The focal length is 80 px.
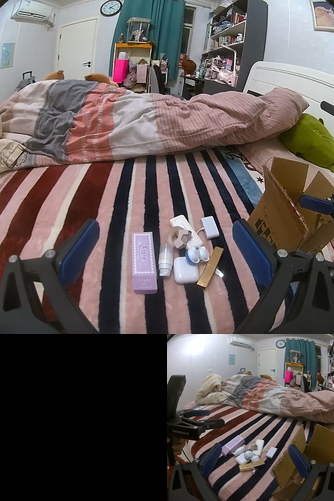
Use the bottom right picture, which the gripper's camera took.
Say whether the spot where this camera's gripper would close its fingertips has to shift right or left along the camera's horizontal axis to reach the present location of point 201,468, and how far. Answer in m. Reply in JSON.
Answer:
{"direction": "left", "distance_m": 0.057}

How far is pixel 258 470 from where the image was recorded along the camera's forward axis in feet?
0.74

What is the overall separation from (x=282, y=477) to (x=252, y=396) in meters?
0.58

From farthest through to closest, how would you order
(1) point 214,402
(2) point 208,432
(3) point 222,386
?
(3) point 222,386, (1) point 214,402, (2) point 208,432

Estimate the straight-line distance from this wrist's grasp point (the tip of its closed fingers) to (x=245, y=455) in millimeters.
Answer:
155

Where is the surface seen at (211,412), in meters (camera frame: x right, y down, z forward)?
(-0.320, -0.046, 0.597)

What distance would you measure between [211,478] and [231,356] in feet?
9.85

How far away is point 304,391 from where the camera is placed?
4.833 ft

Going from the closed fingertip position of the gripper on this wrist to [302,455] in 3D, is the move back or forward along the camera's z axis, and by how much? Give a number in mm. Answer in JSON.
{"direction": "back", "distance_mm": 55}

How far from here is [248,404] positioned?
0.62m

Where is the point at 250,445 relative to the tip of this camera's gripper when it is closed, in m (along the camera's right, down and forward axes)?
(-0.009, 0.072, 0.184)

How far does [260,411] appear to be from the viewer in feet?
1.88

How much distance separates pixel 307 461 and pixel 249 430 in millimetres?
357

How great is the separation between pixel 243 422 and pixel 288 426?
0.27 m

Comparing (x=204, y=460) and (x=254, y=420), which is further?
(x=254, y=420)

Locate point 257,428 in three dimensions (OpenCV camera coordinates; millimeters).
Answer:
(38, 59, 425)

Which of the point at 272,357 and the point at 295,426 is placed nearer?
the point at 295,426

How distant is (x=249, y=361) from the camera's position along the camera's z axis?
2.63 metres

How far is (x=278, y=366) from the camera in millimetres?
2462

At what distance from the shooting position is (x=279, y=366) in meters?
2.44

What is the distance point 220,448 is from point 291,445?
0.10m

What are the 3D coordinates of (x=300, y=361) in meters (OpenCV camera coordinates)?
(1.549, -1.837, 1.683)

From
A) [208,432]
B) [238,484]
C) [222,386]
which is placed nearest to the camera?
[238,484]

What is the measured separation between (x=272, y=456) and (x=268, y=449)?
1.62 inches

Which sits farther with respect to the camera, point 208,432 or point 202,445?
point 208,432

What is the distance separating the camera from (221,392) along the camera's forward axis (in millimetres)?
786

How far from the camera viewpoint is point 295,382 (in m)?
2.04
